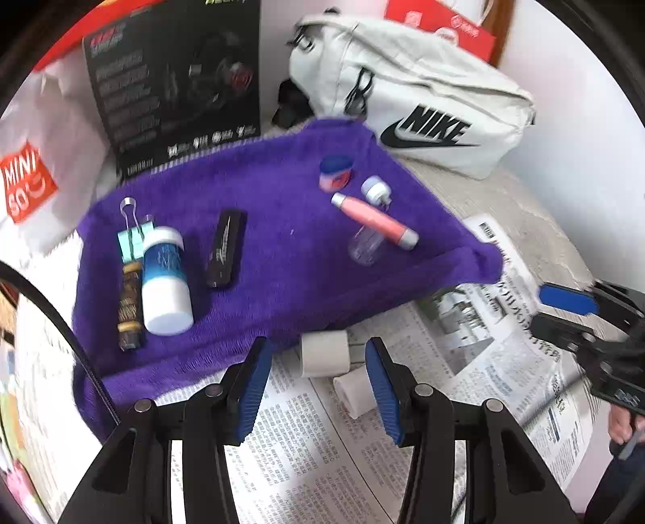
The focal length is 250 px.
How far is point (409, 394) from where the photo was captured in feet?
0.244

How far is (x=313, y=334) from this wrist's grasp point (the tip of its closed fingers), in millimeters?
21

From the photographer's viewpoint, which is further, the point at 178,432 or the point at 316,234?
the point at 316,234

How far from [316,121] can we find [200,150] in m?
0.164

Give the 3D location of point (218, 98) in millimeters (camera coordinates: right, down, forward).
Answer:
(-125, -228, 231)

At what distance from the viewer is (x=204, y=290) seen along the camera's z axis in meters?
0.181

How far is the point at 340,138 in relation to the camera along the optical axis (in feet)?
0.863

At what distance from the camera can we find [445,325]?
0.188 metres

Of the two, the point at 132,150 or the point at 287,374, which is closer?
the point at 287,374

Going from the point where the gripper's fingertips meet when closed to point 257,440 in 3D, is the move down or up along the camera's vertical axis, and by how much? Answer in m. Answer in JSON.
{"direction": "down", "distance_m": 0.072}

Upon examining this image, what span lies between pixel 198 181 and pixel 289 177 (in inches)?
4.00

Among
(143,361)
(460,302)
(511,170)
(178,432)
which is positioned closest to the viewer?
(178,432)

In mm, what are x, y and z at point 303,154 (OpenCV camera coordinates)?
(-17, -146, 260)

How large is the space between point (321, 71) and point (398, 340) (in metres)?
0.313

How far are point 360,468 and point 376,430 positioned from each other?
3.0cm

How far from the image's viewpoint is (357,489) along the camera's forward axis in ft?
0.397

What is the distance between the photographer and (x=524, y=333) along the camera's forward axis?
185 mm

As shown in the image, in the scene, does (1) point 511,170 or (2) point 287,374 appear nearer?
(2) point 287,374

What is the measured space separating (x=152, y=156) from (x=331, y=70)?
25.6 centimetres

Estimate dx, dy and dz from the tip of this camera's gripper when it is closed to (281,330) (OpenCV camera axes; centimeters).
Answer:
(-2.1, -0.5, 1.2)

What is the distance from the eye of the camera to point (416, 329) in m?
0.185

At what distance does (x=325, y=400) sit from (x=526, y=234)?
0.359m

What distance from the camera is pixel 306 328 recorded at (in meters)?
0.149

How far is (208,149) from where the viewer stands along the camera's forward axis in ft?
0.947

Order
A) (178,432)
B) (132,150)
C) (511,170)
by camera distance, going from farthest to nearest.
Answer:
(511,170) → (132,150) → (178,432)

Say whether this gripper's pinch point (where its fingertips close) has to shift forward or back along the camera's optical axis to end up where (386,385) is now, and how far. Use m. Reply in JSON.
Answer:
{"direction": "back", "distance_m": 0.049}

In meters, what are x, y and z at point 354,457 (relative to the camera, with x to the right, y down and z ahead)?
(0.024, 0.120, 0.134)
